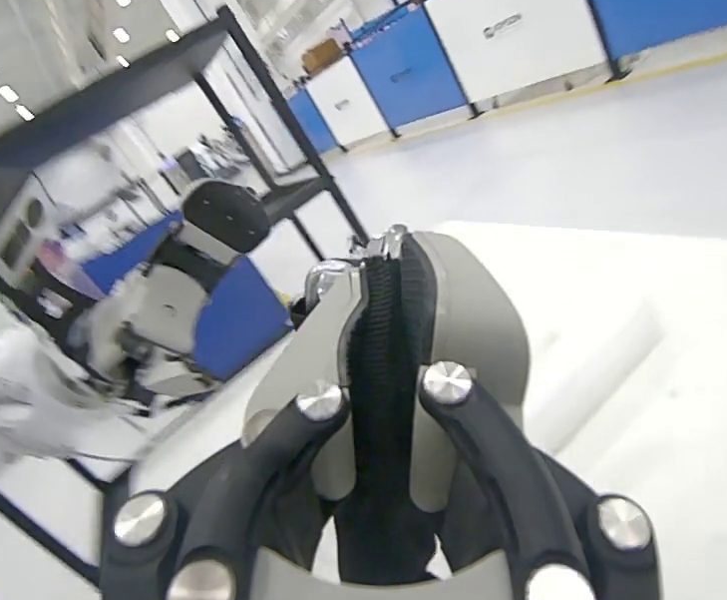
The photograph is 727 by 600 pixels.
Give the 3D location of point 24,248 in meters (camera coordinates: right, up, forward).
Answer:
(-0.188, 0.029, 0.273)

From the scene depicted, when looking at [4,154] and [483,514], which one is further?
[4,154]

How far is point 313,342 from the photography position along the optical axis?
10.2 centimetres

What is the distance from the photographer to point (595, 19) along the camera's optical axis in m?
2.568

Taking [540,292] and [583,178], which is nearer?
[540,292]

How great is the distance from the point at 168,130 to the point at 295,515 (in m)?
5.078

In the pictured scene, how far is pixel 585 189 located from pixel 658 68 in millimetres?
1384

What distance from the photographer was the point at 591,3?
252.2cm

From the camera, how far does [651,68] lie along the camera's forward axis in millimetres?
2638

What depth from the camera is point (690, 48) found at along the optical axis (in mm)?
2488

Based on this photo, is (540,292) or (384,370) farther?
(540,292)

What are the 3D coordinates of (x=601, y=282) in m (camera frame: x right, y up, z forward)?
(0.203, 0.015, 0.396)

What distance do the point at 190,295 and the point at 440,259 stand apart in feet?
0.822

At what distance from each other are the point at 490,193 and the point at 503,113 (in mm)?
1414

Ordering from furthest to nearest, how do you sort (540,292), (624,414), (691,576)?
(540,292) → (624,414) → (691,576)

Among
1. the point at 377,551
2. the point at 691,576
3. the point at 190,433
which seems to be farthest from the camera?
the point at 190,433

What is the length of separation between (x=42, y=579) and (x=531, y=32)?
373.9cm

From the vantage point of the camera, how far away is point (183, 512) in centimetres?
7.7

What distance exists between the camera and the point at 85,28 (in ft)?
17.164

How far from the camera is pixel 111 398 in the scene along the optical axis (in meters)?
0.316

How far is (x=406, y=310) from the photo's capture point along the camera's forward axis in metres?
0.115

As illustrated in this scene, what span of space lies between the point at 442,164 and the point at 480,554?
3.466 meters

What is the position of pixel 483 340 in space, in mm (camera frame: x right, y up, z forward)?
(24, -8, 99)
